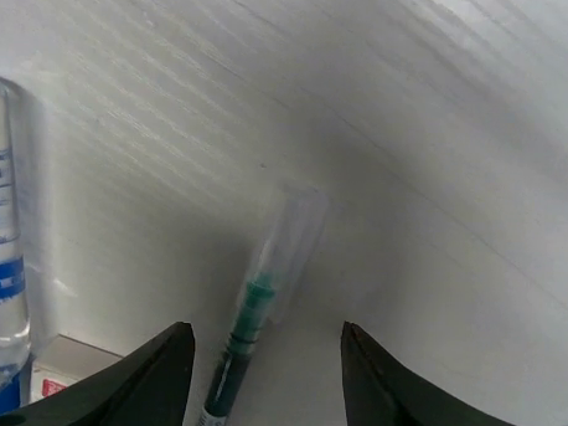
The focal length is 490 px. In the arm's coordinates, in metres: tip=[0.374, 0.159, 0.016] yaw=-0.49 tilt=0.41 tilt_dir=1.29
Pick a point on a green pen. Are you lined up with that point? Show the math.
Green pen: pixel (241, 362)
Where the gripper would land: (266, 332)
Error right in the image ~ -0.008 m
Error up in the image ~ -0.010 m
Image right, in the arm's axes = (cos(yaw), sin(yaw)) = (cos(-0.49), sin(-0.49)) = (0.882, -0.471)
Image up, in the arm's axes = (-sin(yaw), cos(yaw)) = (0.471, 0.882)
Move = error right * image right + error up * image up = -0.008 * (0.882, -0.471) + (-0.010) * (0.471, 0.882) = (-0.012, -0.005) m
New position = tip + move = (0.374, 0.159) + (-0.012, -0.005) = (0.362, 0.154) m
Length of the move = sqrt((-0.012)**2 + (-0.005)**2) = 0.013 m
Lined up (within 0.02 m)? 0.013 < 0.02, so yes
